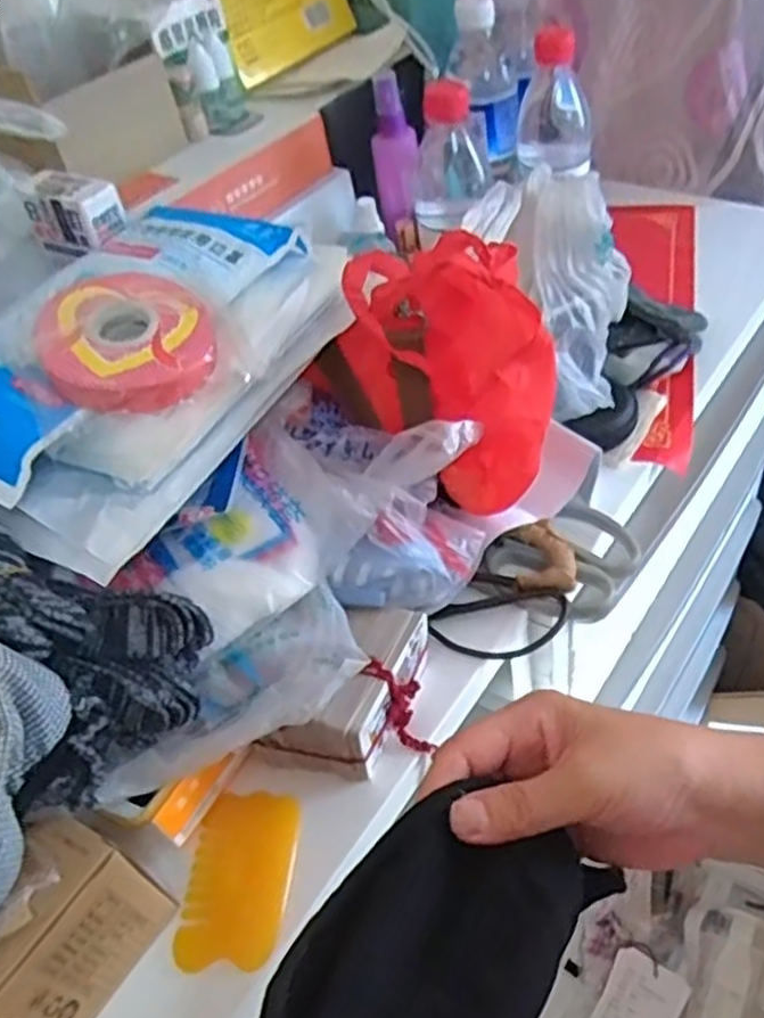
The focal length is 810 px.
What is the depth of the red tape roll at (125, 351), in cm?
39.2
